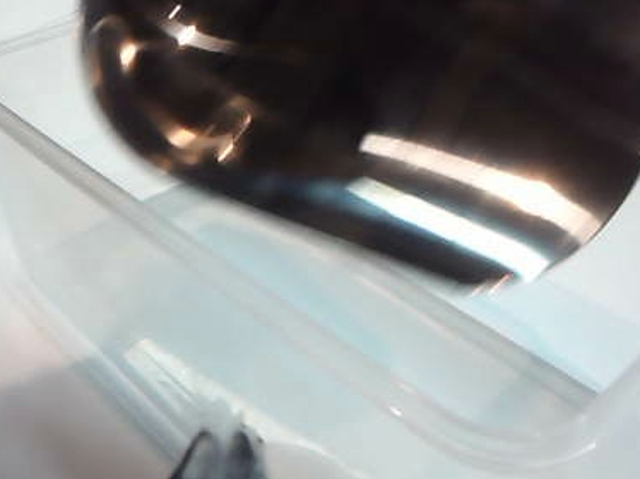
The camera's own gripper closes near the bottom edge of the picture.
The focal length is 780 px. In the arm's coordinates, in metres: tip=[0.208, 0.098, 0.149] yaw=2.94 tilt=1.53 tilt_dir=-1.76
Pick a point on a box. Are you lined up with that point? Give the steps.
Box: at (76, 183)
Where the gripper would land if lowered straight down: below the image
Offset right in the image ≈ -0.065 m
Offset up in the image ≈ 0.146 m
Image right, in the arm's axes = (cos(yaw), sin(yaw)) = (cos(2.94), sin(2.94)) = (-0.980, 0.200)
Image up, in the arm's axes = (-sin(yaw), cos(yaw)) = (-0.200, -0.980)
Move = offset right × image right + offset up × image up = -0.065 × (-0.980, 0.200) + 0.146 × (-0.200, -0.980) = (0.035, -0.156) m
Goal = tip + move = (0.208, 0.098) + (0.035, -0.156) = (0.243, -0.058) m
Distance to move = √(0.035² + (-0.156)²) = 0.160 m
Lined up (within 0.02 m)? 0.160 ≥ 0.02, so no
